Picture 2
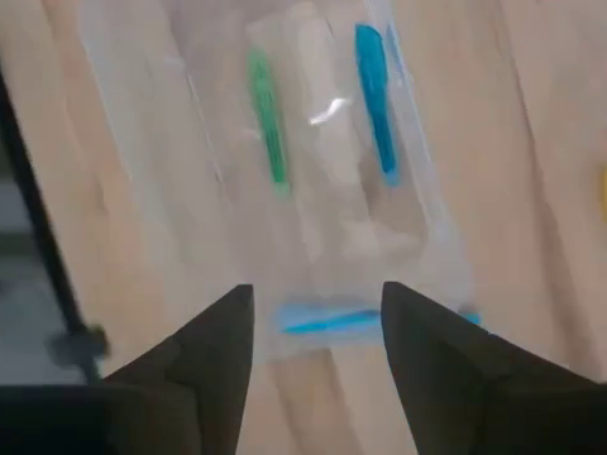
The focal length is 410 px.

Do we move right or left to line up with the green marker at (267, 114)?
left
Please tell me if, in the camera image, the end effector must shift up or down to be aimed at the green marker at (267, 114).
up
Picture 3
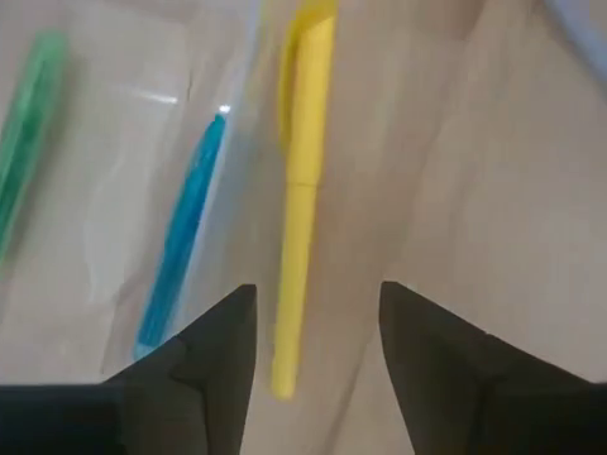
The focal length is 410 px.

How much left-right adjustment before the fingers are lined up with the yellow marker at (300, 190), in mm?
5 mm left
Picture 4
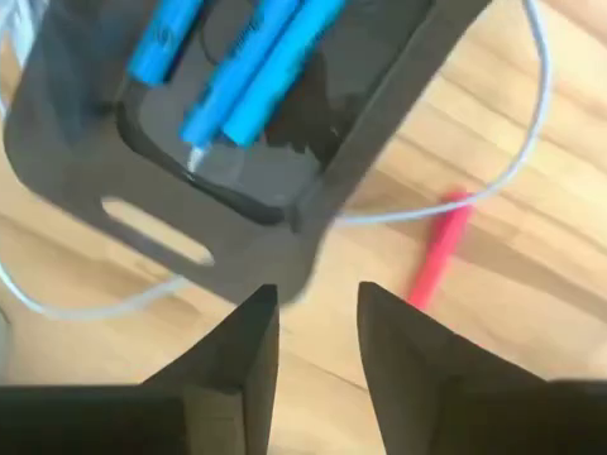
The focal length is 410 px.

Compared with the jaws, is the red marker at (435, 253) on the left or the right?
right
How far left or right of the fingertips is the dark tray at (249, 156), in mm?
29 mm left
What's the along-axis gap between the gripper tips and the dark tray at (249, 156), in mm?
about 144 mm
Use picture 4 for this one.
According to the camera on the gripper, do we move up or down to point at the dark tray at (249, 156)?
up
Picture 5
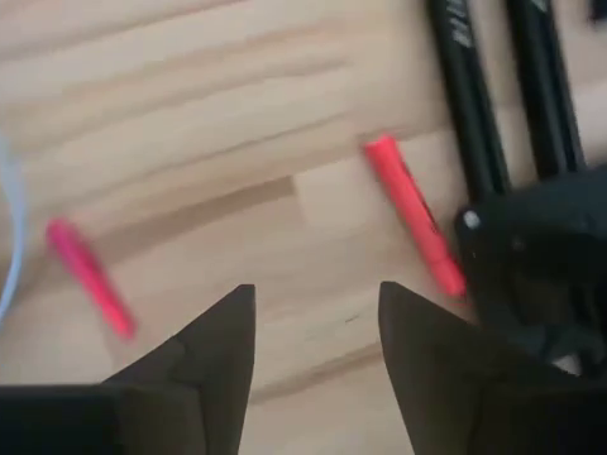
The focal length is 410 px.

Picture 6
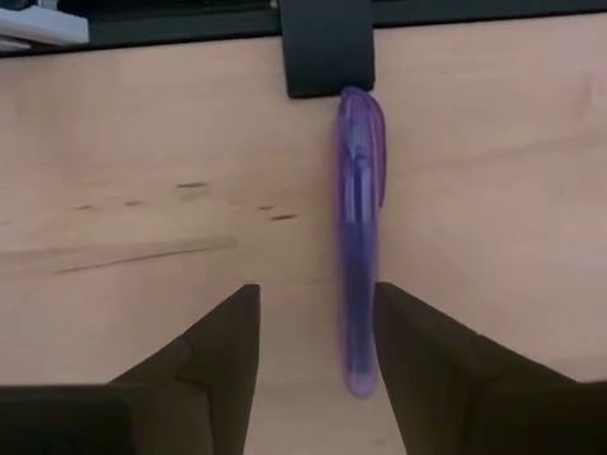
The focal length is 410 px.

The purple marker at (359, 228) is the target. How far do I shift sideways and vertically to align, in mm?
12 mm right; 15 mm up
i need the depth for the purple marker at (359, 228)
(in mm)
about 117 mm
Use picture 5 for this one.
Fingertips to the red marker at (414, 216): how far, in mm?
about 187 mm
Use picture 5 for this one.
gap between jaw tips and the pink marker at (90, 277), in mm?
about 203 mm
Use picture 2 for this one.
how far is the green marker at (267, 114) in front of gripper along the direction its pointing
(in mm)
about 167 mm
